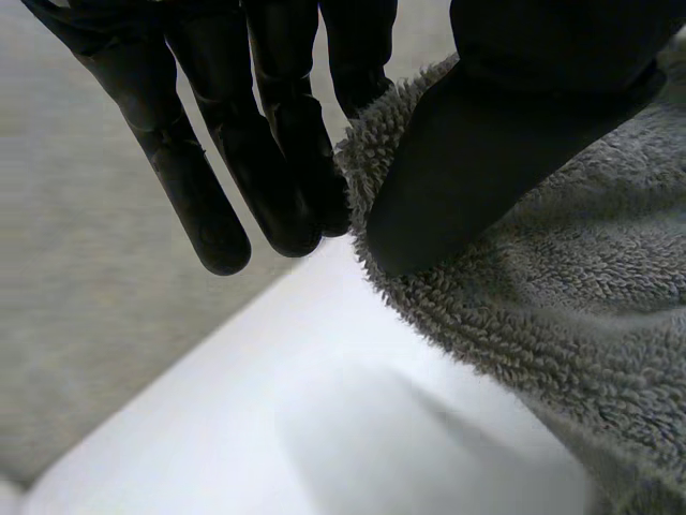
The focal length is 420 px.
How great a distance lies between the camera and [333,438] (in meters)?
0.366

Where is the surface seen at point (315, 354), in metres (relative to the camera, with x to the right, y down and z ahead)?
(-0.032, 0.105, 0.473)

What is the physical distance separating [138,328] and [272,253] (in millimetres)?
231

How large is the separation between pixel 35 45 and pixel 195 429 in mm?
508

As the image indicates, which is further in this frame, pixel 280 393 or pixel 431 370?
pixel 280 393

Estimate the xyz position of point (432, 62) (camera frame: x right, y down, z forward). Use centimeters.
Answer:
(16.0, -36.0, 76.0)

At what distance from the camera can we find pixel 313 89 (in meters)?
0.677

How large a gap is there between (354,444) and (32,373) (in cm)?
49.4

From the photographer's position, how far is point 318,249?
714 millimetres

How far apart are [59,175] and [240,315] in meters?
0.314

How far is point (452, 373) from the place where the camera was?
0.357 metres

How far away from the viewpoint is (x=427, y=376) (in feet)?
1.211

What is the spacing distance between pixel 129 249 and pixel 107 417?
0.257 metres

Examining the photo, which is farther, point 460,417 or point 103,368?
point 103,368

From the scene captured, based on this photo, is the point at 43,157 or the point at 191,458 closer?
the point at 191,458

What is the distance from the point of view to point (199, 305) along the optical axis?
658 millimetres

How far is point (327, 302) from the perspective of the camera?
553 millimetres

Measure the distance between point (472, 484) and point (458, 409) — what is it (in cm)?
5.9

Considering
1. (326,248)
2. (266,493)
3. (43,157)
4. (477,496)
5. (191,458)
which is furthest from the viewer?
(326,248)

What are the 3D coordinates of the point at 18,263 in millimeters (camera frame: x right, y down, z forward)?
(-427, 3, 548)

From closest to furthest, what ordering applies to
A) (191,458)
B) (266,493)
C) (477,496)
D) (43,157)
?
(477,496), (266,493), (191,458), (43,157)

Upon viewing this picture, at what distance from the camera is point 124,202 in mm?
589

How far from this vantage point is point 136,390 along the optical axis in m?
0.637
